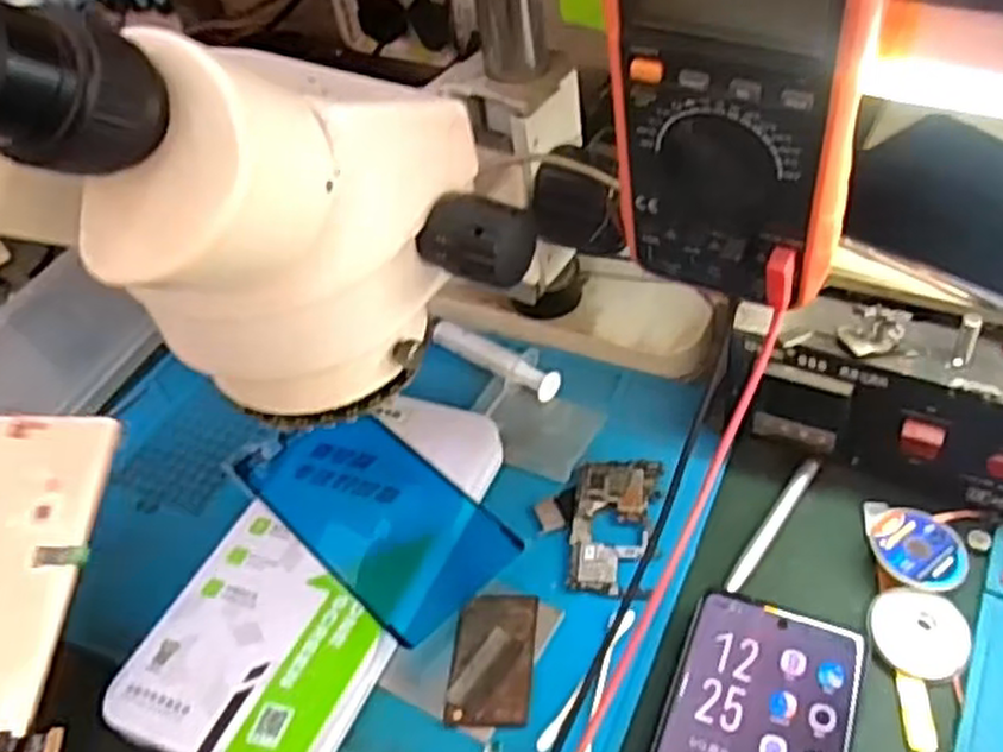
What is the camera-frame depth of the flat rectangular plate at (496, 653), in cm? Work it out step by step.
Edges: (504, 594), (484, 729)
Physical size parallel to the image plane ≈ 6.2 cm
Size in the image = sqrt((504 - 484)^2 + (729 - 594)^2) = 136 px
Focal length ≈ 910 px
Distance = focal length * physical size / size in the image = 910 * 6.2 / 136 = 41.5 cm
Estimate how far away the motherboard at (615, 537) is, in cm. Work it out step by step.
Edges: (621, 461), (597, 594)
Physical size parallel to the image plane ≈ 6.8 cm
Size in the image = sqrt((621 - 597)^2 + (594 - 461)^2) = 135 px
Distance = focal length * physical size / size in the image = 910 * 6.8 / 135 = 45.8 cm
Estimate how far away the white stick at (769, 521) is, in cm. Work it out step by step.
Edges: (815, 458), (728, 593)
Physical size parallel to the image plane ≈ 8.0 cm
Size in the image = sqrt((815 - 728)^2 + (593 - 458)^2) = 161 px
Distance = focal length * physical size / size in the image = 910 * 8.0 / 161 = 45.2 cm
